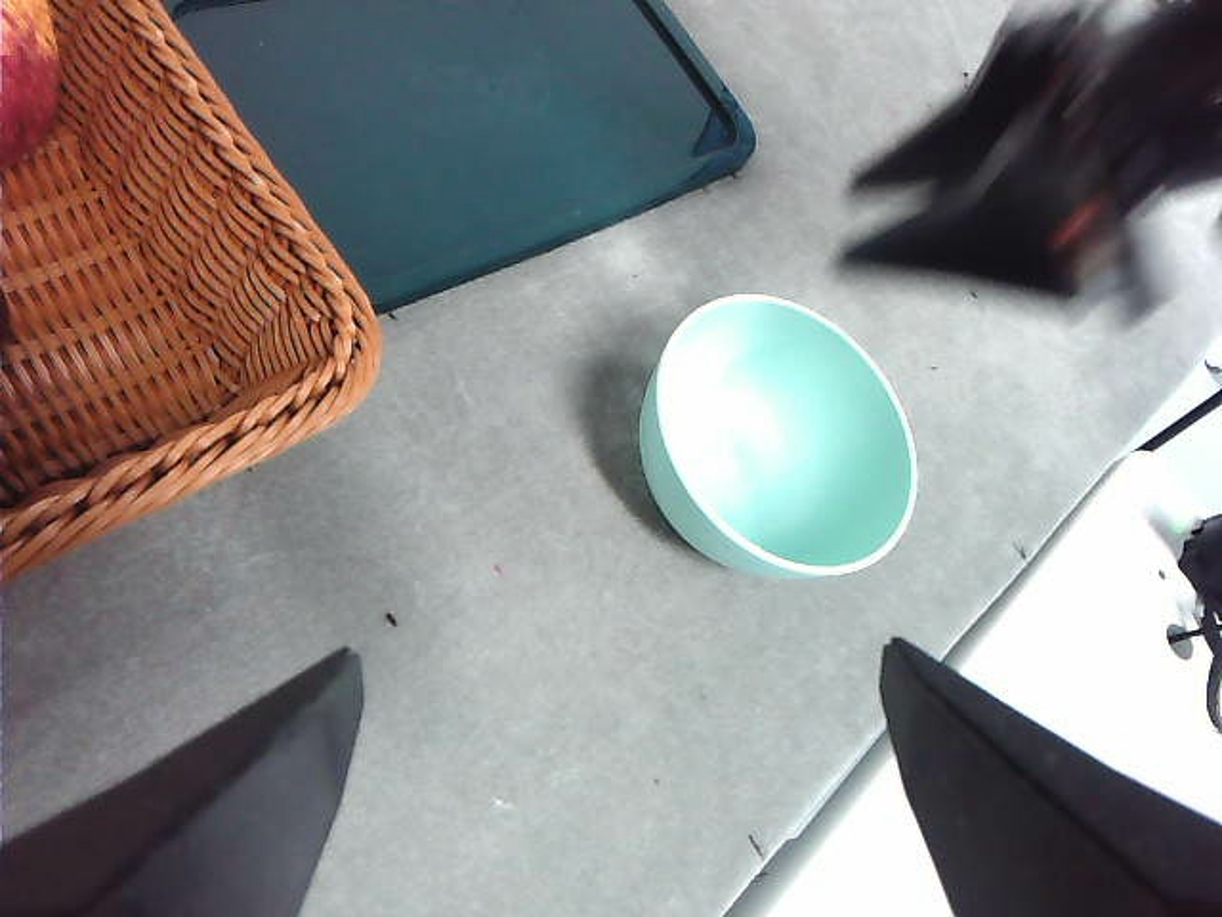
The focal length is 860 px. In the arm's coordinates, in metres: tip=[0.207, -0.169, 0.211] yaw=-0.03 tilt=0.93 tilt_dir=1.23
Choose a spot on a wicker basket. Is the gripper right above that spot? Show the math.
Wicker basket: pixel (197, 329)
Spot straight below the gripper: (409, 824)
Error right in the image ≈ -0.094 m
Error up in the image ≈ 0.153 m
Image right, in the arm's axes = (cos(yaw), sin(yaw)) = (cos(-0.03), sin(-0.03)) = (1.000, -0.030)
Image up, in the arm's axes = (-sin(yaw), cos(yaw)) = (0.030, 1.000)
Move = error right · image right + error up · image up = -0.094 · (1.000, -0.030) + 0.153 · (0.030, 1.000) = (-0.089, 0.156) m
Target = tip + move = (0.207, -0.169) + (-0.089, 0.156) = (0.118, -0.013) m
Distance to move = √((-0.089)² + 0.156²) = 0.180 m
Lined up (within 0.02 m)? 0.180 ≥ 0.02, so no
